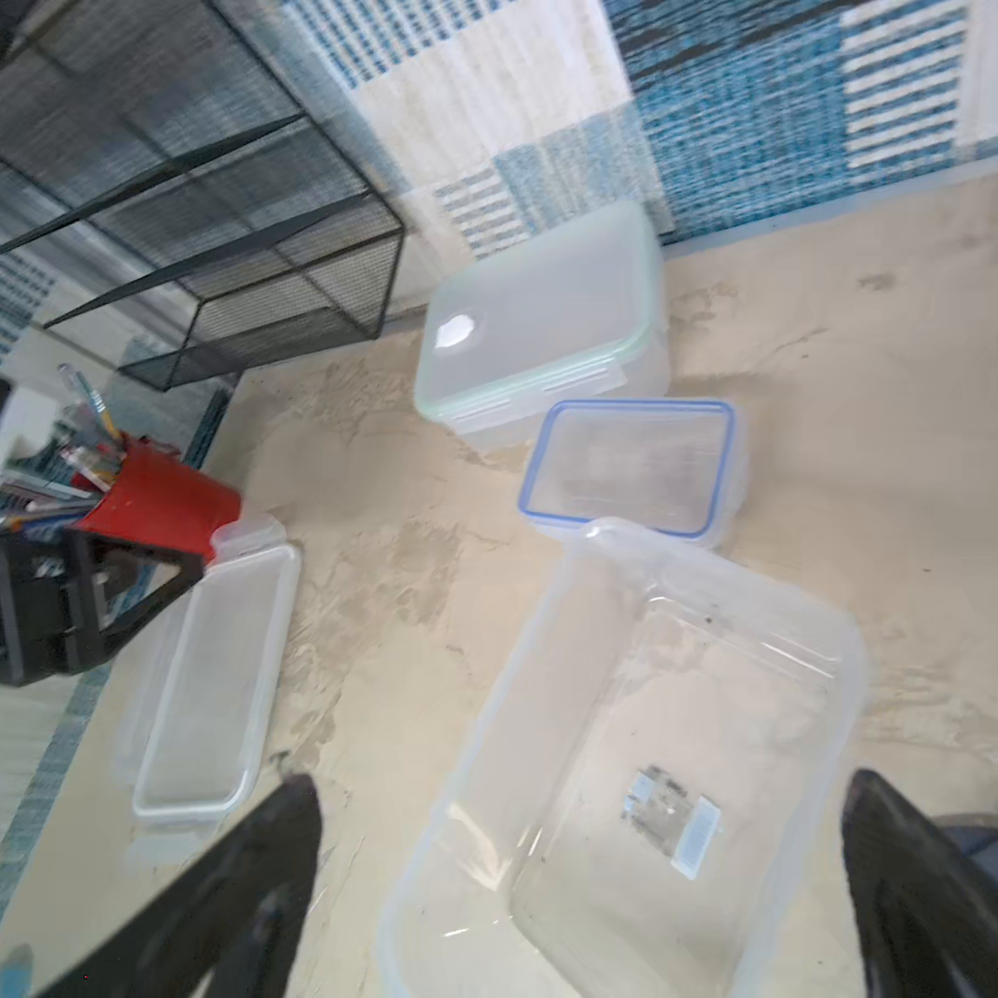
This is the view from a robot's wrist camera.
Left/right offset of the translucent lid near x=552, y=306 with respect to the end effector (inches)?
0.9 inches left
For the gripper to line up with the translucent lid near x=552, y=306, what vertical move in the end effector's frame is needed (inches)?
0.7 inches up
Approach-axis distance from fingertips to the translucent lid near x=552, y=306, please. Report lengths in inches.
approx. 14.3 inches
